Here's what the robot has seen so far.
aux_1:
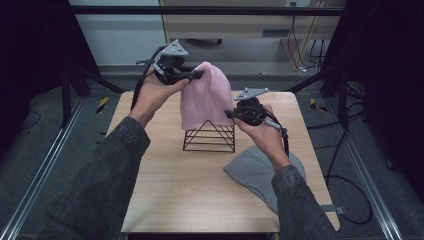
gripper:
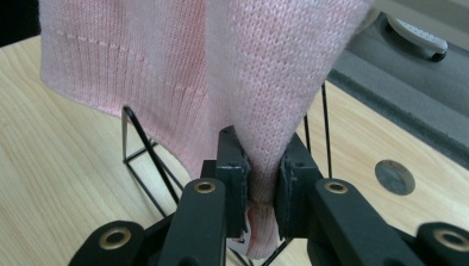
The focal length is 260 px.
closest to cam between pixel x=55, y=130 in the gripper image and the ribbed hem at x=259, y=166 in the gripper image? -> The ribbed hem at x=259, y=166 in the gripper image
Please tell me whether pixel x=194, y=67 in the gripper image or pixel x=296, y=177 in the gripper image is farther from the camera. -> Pixel x=194, y=67 in the gripper image
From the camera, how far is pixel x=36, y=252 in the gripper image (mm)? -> About 245 mm
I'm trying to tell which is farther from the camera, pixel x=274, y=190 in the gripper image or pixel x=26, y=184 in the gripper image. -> Pixel x=26, y=184 in the gripper image
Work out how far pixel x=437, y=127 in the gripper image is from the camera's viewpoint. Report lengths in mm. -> About 1177 mm
